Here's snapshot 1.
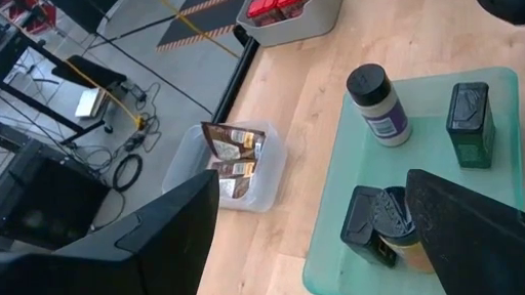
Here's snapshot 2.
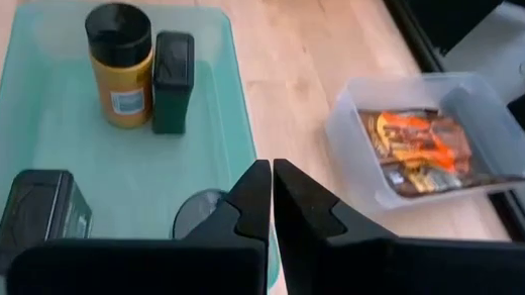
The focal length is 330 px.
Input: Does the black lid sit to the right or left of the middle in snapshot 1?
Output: right
